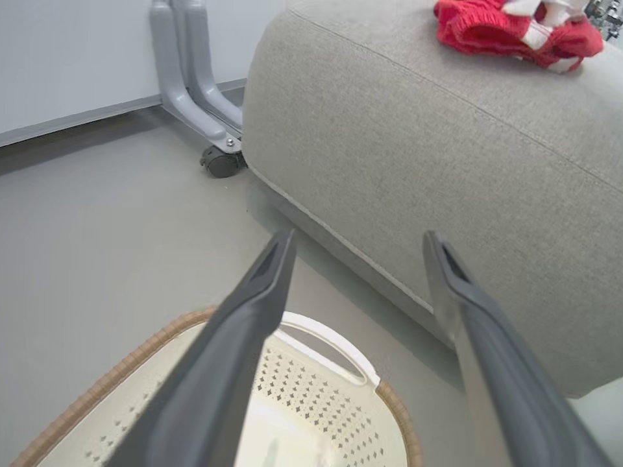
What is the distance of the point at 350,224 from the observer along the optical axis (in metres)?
0.384

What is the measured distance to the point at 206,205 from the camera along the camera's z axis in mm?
565

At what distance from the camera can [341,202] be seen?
1.234 feet

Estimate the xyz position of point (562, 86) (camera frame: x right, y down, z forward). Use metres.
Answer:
(0.236, -0.139, 0.267)

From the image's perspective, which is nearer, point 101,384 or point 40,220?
point 101,384

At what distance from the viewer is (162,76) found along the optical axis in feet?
1.971

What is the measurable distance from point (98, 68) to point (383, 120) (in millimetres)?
490

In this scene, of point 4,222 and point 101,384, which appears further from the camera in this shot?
point 4,222

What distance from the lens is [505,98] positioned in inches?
10.18

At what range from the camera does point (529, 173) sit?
242 millimetres

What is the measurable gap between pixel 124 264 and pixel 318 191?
11.48 inches

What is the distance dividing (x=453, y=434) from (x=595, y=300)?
0.255m

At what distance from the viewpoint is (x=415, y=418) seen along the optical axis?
39.5cm

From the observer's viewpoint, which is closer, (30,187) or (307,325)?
(307,325)

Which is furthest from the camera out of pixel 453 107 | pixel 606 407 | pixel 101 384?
pixel 606 407

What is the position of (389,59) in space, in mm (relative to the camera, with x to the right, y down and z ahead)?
(75, -168, 297)

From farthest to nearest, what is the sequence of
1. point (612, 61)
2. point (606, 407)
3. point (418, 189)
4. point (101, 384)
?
point (606, 407)
point (612, 61)
point (418, 189)
point (101, 384)

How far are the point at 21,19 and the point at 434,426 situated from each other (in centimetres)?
74.5

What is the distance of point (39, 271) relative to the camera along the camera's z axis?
0.443 meters

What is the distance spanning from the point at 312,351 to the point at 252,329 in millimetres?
240

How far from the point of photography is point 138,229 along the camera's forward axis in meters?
0.512

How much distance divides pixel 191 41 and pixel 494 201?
597mm

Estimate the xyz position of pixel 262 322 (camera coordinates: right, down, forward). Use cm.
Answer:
(-1.1, 2.1, 7.9)
